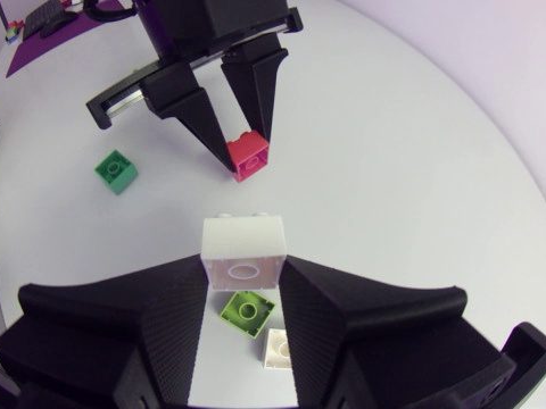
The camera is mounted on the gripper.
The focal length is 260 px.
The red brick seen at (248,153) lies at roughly 19 centimetres from the camera.
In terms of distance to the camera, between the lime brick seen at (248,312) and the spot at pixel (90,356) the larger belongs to the lime brick seen at (248,312).
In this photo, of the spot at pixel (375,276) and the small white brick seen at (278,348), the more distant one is the spot at pixel (375,276).
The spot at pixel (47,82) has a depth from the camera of 29 centimetres.
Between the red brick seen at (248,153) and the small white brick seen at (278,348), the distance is 15 centimetres.
